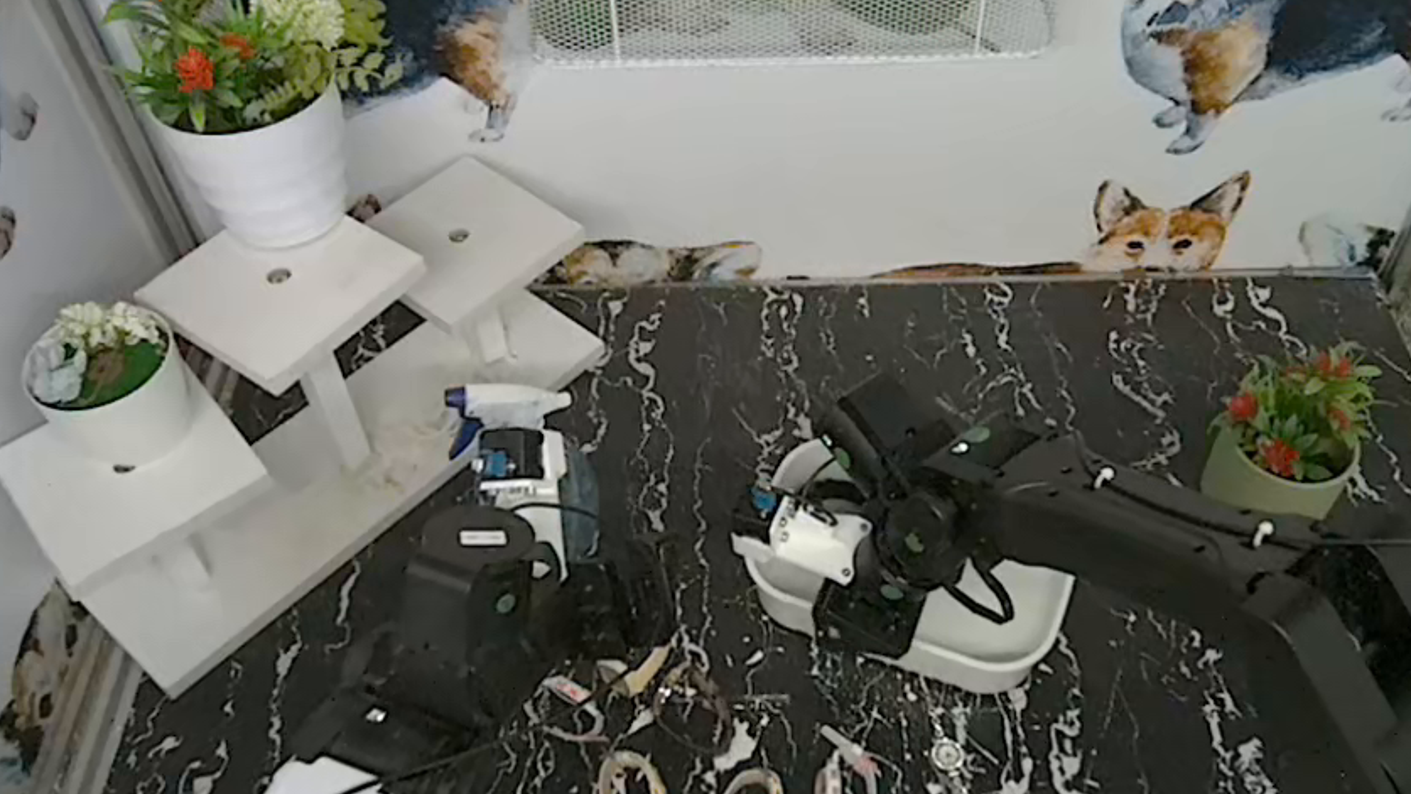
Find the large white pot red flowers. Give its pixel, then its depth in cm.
(245, 93), 86.1 cm
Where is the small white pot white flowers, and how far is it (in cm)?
(108, 379), 85.9 cm
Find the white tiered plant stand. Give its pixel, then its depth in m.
(338, 364), 1.013 m
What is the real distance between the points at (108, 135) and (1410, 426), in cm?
117.5
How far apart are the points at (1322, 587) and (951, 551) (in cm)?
22.3
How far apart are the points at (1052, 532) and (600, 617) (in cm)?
27.0
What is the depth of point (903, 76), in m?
1.118
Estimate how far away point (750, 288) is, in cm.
125.6
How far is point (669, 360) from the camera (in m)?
1.191
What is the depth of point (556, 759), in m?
0.936
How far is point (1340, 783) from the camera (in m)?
0.537
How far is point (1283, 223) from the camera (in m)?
1.249
